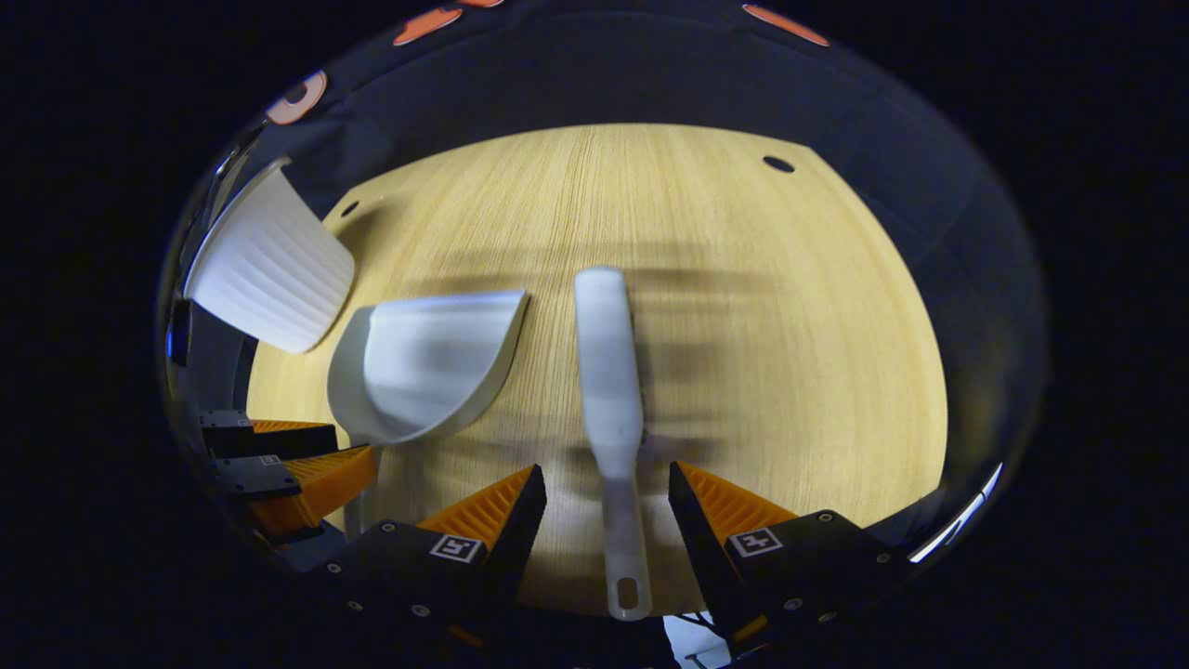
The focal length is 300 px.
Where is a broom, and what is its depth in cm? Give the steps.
Pixel: (608, 372)
Endpoints: (589, 445), (642, 441)
Span in the image = √((642 − 589)² + (445 − 441)²) = 53 px
True span ≈ 3.0 cm
Depth = focal length × true span / span in the image = 300 × 3.0 / 53 = 17.0 cm
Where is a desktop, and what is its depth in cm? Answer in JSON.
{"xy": [790, 325], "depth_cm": 21.2}
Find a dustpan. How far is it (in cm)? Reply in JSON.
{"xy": [428, 362], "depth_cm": 23.1}
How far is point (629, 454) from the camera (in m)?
0.156
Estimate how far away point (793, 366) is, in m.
0.198
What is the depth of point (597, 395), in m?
0.174
